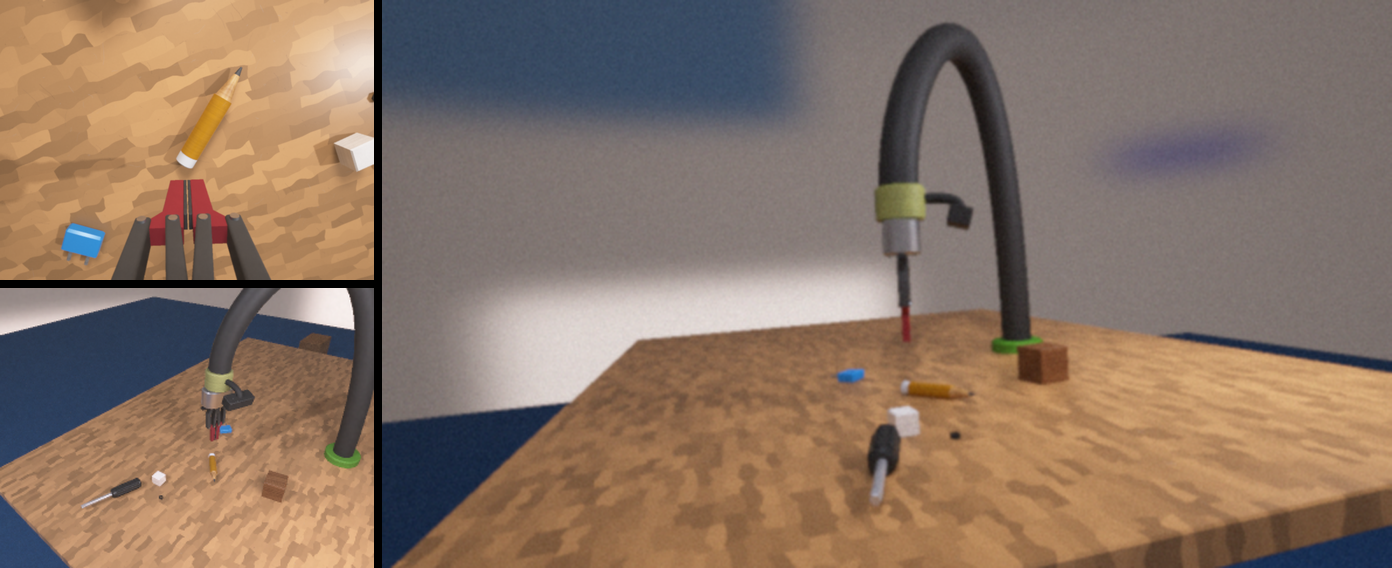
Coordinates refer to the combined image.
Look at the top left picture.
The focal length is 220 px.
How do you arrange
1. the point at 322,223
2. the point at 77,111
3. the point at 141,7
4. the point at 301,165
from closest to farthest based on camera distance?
1. the point at 141,7
2. the point at 77,111
3. the point at 301,165
4. the point at 322,223

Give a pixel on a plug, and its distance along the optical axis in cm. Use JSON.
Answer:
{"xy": [83, 242], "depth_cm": 22.9}

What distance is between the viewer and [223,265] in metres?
0.262

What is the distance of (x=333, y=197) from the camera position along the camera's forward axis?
0.244m

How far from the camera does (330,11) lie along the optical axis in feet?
0.636

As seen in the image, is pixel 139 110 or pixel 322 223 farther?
pixel 322 223

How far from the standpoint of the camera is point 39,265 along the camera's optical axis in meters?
0.250

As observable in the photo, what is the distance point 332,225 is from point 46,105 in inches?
12.87

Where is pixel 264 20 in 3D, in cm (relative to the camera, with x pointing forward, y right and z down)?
(19.3, 6.8, -10.4)

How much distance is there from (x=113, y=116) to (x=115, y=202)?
91mm

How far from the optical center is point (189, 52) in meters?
0.198

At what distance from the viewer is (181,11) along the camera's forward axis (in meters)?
0.189

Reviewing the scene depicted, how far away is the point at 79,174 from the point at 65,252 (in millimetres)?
98

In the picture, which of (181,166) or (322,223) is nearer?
(181,166)

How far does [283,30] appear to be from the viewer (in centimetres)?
19.6

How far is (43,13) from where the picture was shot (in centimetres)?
18.5

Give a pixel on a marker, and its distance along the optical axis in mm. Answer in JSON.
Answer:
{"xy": [208, 122], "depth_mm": 197}

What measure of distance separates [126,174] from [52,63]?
0.120 m

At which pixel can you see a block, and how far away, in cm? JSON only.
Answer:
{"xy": [355, 151], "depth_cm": 20.4}

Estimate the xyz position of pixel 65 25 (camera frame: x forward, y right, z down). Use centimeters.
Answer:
(18.8, -10.2, -9.7)
